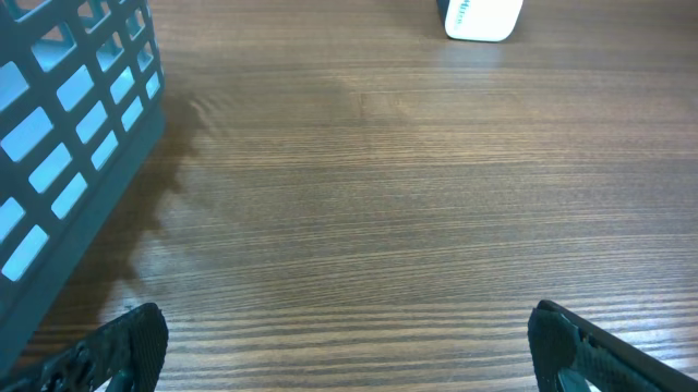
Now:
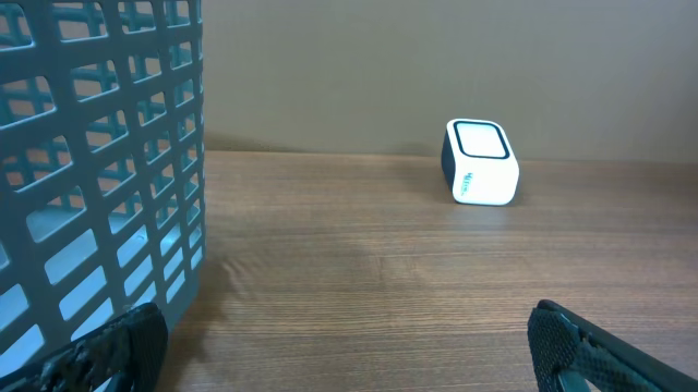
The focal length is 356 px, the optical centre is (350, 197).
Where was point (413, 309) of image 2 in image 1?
[394, 143]
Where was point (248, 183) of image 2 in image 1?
[210, 16]
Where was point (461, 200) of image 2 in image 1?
[454, 36]
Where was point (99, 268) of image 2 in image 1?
[15, 69]
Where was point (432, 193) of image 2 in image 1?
[421, 27]
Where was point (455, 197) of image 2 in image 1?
[447, 32]
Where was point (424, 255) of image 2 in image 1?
[409, 91]
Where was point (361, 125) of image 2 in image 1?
out of view
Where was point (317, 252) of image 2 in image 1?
[293, 88]
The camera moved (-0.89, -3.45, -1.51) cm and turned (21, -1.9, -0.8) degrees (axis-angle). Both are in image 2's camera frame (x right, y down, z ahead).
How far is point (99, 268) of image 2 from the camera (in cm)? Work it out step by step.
In image 1: (15, 69)
Lens distortion: small
Corrected for the turn = (15, 69) rotated by (-21, 1.9, 0.8) degrees = (56, 202)
Shift in y = 202 − 268 = -66 px
Pixels from centre = 202 − 197 = 5 px
Depth = (focal length × move down − pixels from centre × move ahead) ÷ shift = (356 × (-3.45) − 5 × (-1.51)) ÷ (-66) = (-1228.2 − (-7.55)) ÷ (-66) = -1220.65 ÷ (-66) = 18.5 cm
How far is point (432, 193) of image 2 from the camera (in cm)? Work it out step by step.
In image 1: (421, 27)
Lens distortion: small
Corrected for the turn = (421, 27) rotated by (-21, 1.9, 0.8) degrees = (427, 169)
Shift in y = 169 − 193 = -24 px
Pixels from centre = 169 − 197 = -28 px
Depth = (focal length × move down − pixels from centre × move ahead) ÷ shift = (356 × (-3.45) − (-28) × (-1.51)) ÷ (-24) = (-1228.2 − 42.28) ÷ (-24) = -1270.48 ÷ (-24) = 52.9 cm
